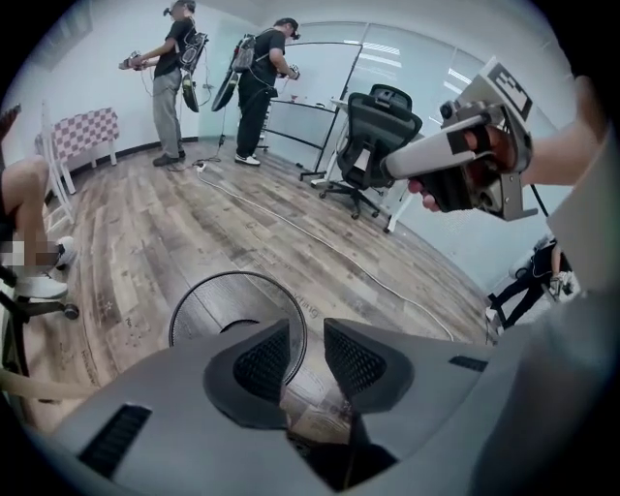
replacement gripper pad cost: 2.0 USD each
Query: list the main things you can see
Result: people, office chair, checkered cloth, cable, wood-look floor, grippers
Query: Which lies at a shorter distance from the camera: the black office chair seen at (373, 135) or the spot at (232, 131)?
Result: the black office chair seen at (373, 135)
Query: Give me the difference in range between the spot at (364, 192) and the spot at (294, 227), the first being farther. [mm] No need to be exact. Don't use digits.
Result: seven hundred fifty millimetres
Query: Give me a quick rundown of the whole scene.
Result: This is a fisheye view of a bright room with a wood-look floor, with gripper jaws in the foreground. Two people wearing headgear and backpacks stand near the back, and others are partly visible at the sides. There's also an office chair, a checkered cloth and a pale cable running across the floor.
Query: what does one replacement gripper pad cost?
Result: 2.0 USD
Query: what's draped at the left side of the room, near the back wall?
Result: It's a red and white checkered cloth.
